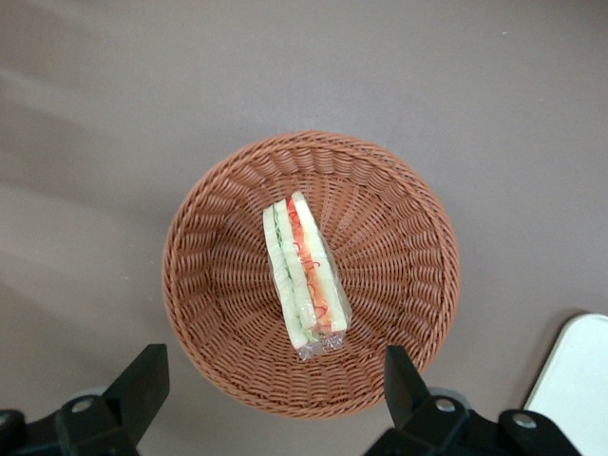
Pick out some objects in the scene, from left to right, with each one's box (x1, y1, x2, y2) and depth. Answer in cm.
brown wicker basket: [162, 131, 459, 418]; 39.5 cm
wrapped sandwich: [263, 192, 352, 360]; 29.5 cm
white rectangular object: [525, 314, 608, 456]; 43.4 cm

